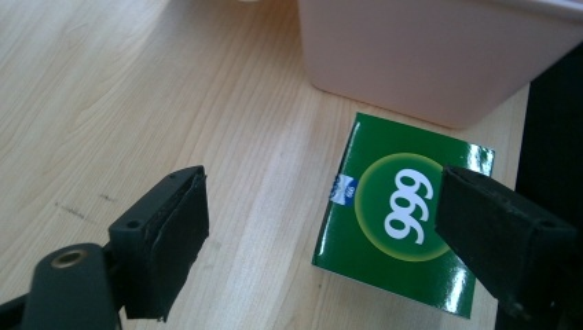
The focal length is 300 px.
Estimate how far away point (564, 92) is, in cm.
26.2
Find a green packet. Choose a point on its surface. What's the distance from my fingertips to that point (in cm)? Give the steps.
Where the fingertips would meet: pixel (317, 184), depth ≈ 11.4 cm
Green packet: pixel (381, 246), depth ≈ 14.5 cm
Forward = object depth − fingertip depth = 14.5 − 11.4 = 3.1 cm
Right of the fingertips ≈ 3.4 cm
Down from the fingertips ≈ 3.2 cm
Distance = √(forward² + right² + down²) = √(3.1² + 3.4² + 3.2²) = 5.6 cm
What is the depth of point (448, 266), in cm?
14.1
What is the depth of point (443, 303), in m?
0.14
